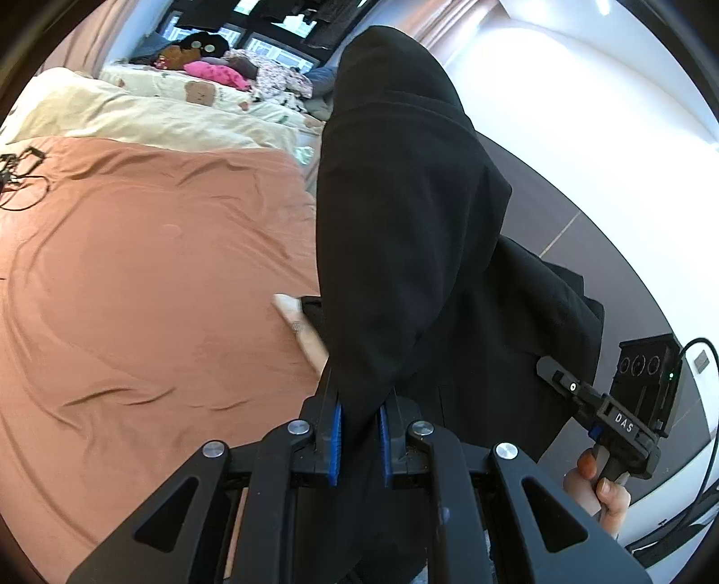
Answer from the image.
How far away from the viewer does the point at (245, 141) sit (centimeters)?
approx. 79.5 cm

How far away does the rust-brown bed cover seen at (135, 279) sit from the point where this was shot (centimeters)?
approx. 36.1 cm

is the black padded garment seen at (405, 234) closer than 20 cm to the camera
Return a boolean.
true

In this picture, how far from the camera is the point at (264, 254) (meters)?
approx. 0.611 m

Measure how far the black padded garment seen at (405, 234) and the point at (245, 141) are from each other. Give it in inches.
approx. 38.9 in

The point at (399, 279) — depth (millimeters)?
approx. 88 mm

